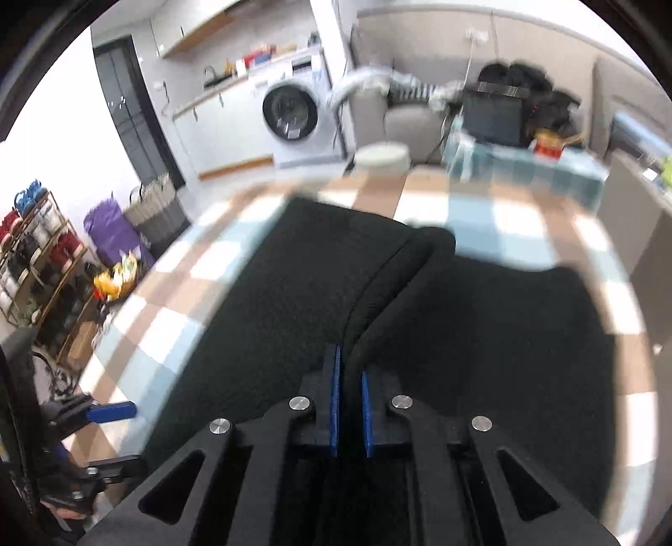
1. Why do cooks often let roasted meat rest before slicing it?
Resting helps the meat hold on to its juices when it is cut.
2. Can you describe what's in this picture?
A black gripper is pinching a piece of dark fabric over a checked cloth, with a washing machine, a sofa and a rack of shoes in the background.
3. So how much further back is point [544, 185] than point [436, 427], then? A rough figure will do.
roughly 61 cm
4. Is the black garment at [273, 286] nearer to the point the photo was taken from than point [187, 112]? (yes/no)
yes
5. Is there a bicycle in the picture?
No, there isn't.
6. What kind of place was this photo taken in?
A room in a home
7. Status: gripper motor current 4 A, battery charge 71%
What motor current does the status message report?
4 A
